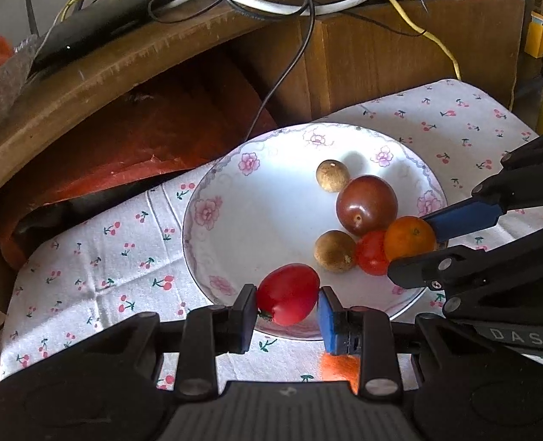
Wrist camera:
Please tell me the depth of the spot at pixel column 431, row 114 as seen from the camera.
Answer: 283 millimetres
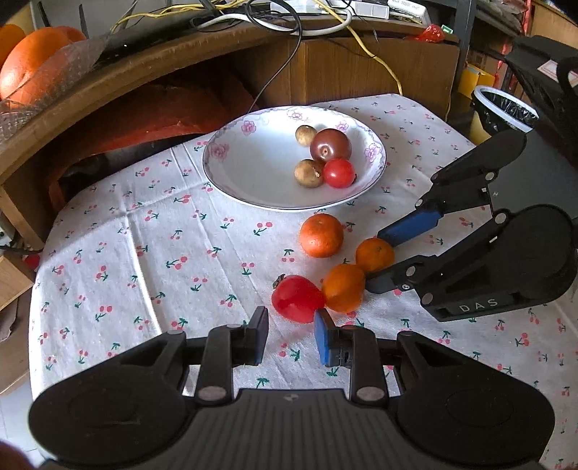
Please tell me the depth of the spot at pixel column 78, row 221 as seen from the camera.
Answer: 238 millimetres
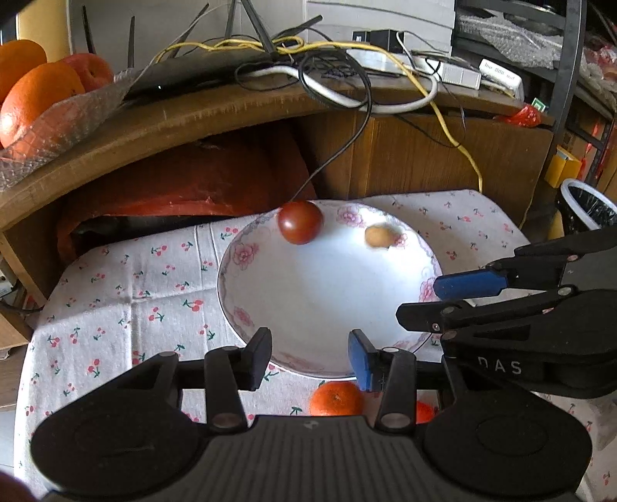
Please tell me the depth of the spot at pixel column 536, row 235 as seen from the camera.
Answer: 565 millimetres
